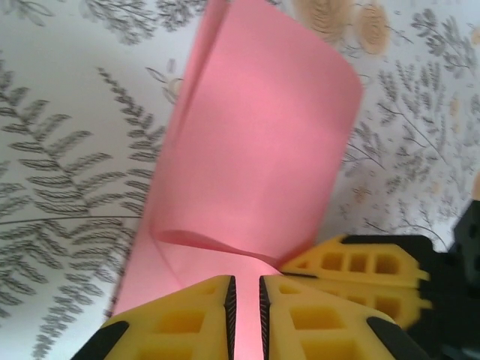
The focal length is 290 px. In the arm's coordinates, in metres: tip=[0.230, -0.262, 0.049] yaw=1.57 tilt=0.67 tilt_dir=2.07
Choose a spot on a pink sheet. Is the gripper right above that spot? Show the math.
Pink sheet: at (268, 101)
Where the gripper would land: (196, 250)
Gap right in the picture ≈ 0.038 m
Gap up in the picture ≈ 0.063 m
Picture right, in the arm's axes = (cos(yaw), sin(yaw)) = (cos(1.57), sin(1.57)) = (0.001, 1.000)
Picture up, in the arm's axes = (-sin(yaw), cos(yaw)) = (-1.000, 0.001)
Move = gap right · picture right + gap up · picture up = 0.038 · (0.001, 1.000) + 0.063 · (-1.000, 0.001) = (-0.063, 0.038) m
New position = tip + move = (0.230, -0.262) + (-0.063, 0.038) = (0.167, -0.224) m
Distance to move = √((-0.063)² + 0.038²) = 0.074 m
Lined up (within 0.02 m)? 0.074 ≥ 0.02, so no
